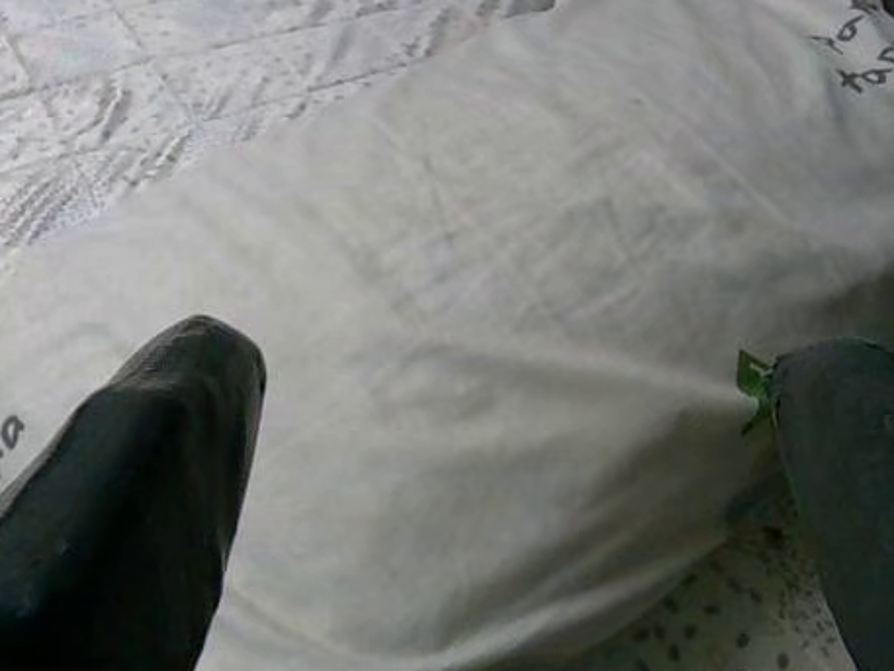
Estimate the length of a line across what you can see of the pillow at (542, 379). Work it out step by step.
True span ≈ 28.9 cm
Edges: (374, 90), (665, 591)
Span in pixels = √((665 - 374)² + (591 - 90)²) = 579 px
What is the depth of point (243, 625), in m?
0.269
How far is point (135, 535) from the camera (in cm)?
6.5
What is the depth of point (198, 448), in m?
0.077
